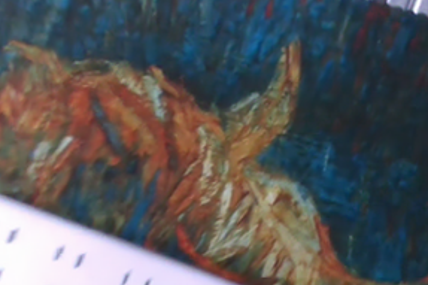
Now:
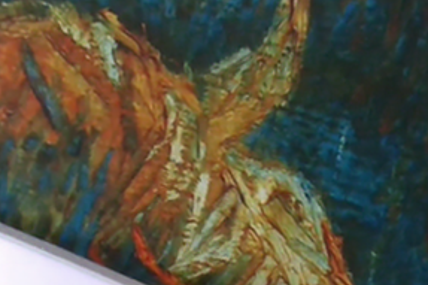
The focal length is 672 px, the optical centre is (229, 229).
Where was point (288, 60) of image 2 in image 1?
[286, 101]
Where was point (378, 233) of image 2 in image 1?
[353, 223]
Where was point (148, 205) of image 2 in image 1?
[187, 208]
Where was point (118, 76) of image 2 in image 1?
[163, 115]
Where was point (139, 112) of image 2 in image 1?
[179, 140]
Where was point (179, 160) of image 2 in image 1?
[209, 174]
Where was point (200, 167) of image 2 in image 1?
[225, 179]
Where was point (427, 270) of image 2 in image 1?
[389, 248]
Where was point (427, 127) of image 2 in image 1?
[385, 147]
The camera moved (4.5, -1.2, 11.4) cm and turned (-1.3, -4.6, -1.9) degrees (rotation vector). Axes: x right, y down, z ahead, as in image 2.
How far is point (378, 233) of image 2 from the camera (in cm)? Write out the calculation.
In image 1: (353, 223)
Lens distortion: small
Without the rotation = (353, 223) rotated by (1.3, 4.6, 1.9) degrees = (410, 213)
Disparity in x = 410 - 378 = 32 px
Pixels from centre = 410 - 229 = 181 px
Depth = (focal length × move right - pixels from centre × move ahead) / disparity = (672 × 4.5 - 181 × 11.4) / 32 = (3024 - 2063.4) / 32 = 960.6 / 32 = 30.0 cm
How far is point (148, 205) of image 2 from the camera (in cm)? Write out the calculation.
In image 1: (187, 208)
Lens distortion: small
Without the rotation = (187, 208) rotated by (1.3, 4.6, 1.9) degrees = (242, 192)
Disparity in x = 242 - 148 = 94 px
Pixels from centre = 242 - 229 = 13 px
Depth = (focal length × move right - pixels from centre × move ahead) / disparity = (672 × 4.5 - 13 × 11.4) / 94 = (3024 - 148.2) / 94 = 2875.8 / 94 = 30.6 cm
